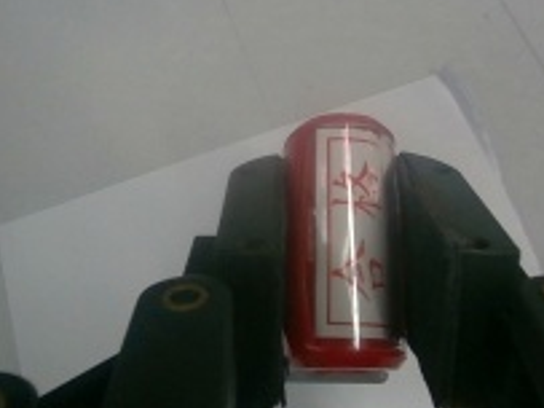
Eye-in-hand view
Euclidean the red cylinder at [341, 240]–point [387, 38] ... 126 mm
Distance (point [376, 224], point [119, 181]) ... 112 mm
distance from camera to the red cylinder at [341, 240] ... 91 mm
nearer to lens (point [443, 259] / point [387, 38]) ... Point [443, 259]
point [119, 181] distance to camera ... 183 mm
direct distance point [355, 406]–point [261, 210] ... 93 mm
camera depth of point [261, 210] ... 88 mm
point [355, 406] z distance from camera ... 159 mm
